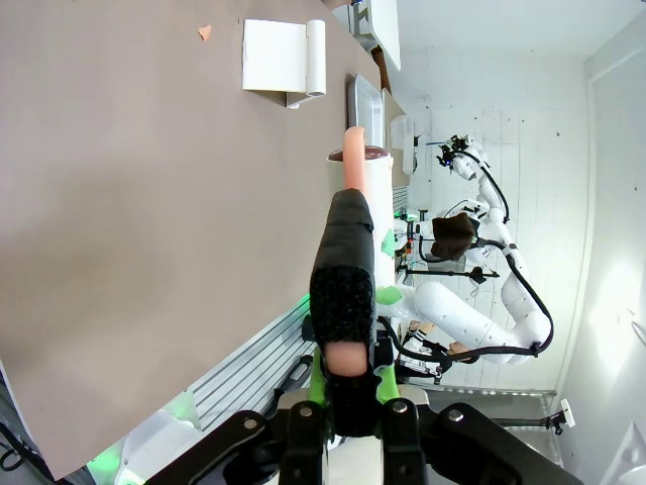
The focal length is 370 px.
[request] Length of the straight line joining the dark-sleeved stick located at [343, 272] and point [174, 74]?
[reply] 1.1 feet
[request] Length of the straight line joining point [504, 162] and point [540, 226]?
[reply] 2.5 feet
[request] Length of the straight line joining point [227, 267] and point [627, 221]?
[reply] 10.7 feet
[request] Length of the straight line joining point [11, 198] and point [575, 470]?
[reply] 13.2 feet
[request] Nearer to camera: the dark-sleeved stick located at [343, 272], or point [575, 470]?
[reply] the dark-sleeved stick located at [343, 272]
